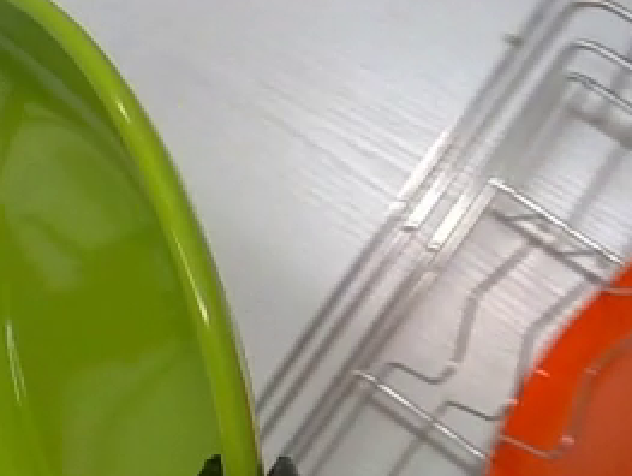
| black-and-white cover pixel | no black-and-white cover in view |
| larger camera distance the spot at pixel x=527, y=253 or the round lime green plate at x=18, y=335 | the spot at pixel x=527, y=253 |
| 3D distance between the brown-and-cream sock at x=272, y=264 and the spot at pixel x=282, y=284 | no brown-and-cream sock in this image |
